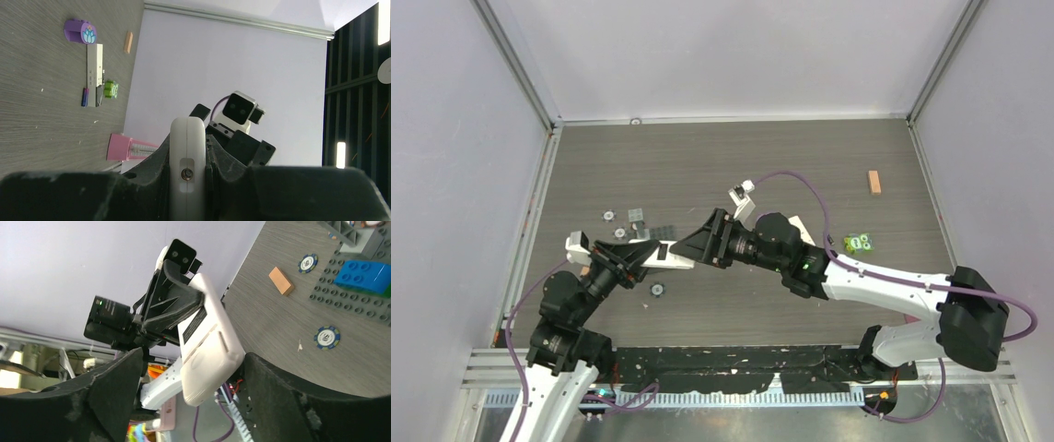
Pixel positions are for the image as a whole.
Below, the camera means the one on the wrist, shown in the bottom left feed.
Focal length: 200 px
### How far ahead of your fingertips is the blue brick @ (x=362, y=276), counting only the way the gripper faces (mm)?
135

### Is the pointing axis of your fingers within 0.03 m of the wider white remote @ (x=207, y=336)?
yes

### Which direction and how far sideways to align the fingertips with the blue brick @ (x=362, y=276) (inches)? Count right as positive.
8.5

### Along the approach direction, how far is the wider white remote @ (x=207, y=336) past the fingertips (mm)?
12

